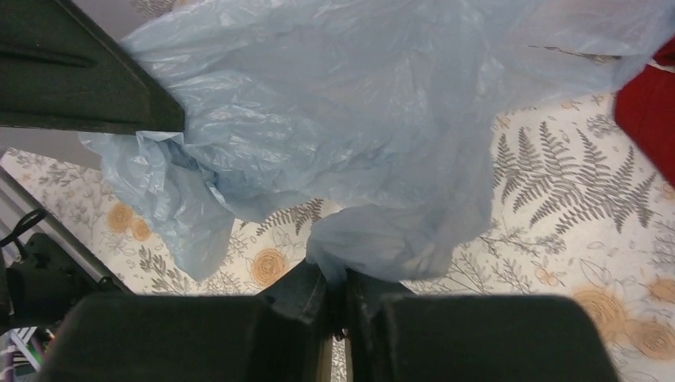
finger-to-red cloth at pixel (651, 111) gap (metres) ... 0.31
